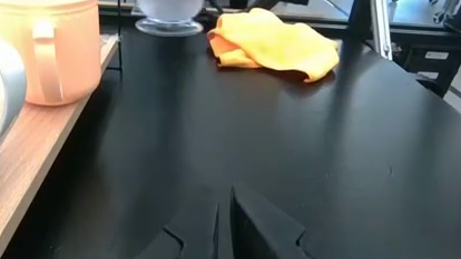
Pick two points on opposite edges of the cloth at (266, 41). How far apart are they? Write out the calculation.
Physical size: about 20.3 cm
Edges: (210, 31), (338, 55)
Size in the image = sqrt((338 - 210)^2 + (55 - 31)^2) = 130 px
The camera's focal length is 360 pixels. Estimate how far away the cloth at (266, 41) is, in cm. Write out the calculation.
Depth = focal length * physical size / size in the image = 360 * 20.3 / 130 = 56.2 cm
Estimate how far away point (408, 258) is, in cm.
25.6
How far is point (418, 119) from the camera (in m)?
0.439
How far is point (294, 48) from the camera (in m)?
0.559
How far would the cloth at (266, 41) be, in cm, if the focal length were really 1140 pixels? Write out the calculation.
Depth = focal length * physical size / size in the image = 1140 * 20.3 / 130 = 178.0 cm
